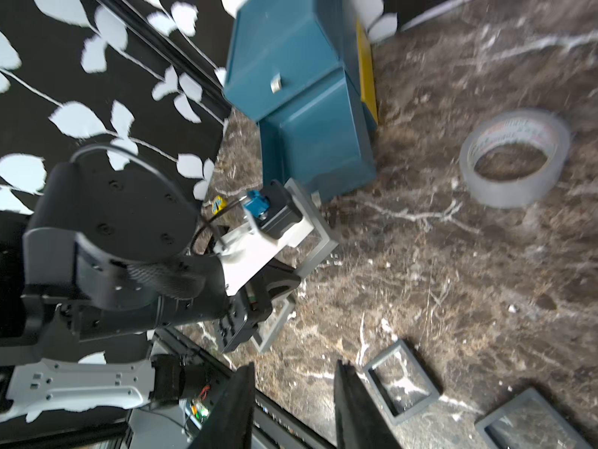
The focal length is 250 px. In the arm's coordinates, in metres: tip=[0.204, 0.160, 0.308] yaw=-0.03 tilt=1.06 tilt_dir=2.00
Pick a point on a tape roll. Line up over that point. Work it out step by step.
Tape roll: at (530, 127)
Where the gripper would land: (445, 364)
Offset right in the image ~ 0.150 m
Offset up in the image ~ 0.239 m
Image right, in the arm's axes = (cos(yaw), sin(yaw)) = (cos(-0.03), sin(-0.03)) = (1.000, -0.030)
Image up, in the arm's axes = (-sin(yaw), cos(yaw)) = (0.030, 1.000)
Move = offset right * image right + offset up * image up = 0.150 * (1.000, -0.030) + 0.239 * (0.030, 1.000) = (0.157, 0.234) m
Target = tip + move = (0.204, 0.160) + (0.157, 0.234) = (0.361, 0.394) m
Length of the move = sqrt(0.157**2 + 0.234**2) = 0.282 m
Lined up before moving (within 0.02 m)? 0.282 >= 0.02, so no
